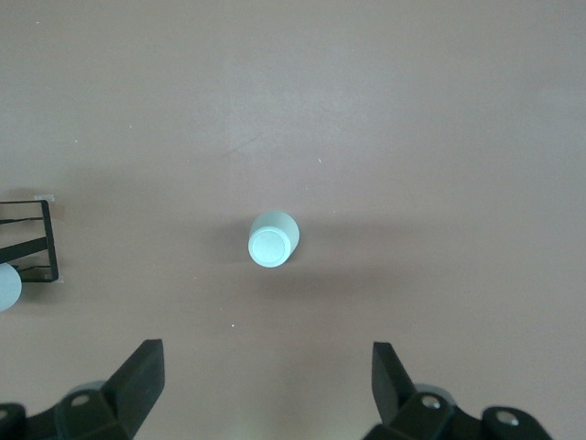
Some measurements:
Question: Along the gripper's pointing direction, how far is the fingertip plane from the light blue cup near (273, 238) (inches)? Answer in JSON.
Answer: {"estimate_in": 12.0}

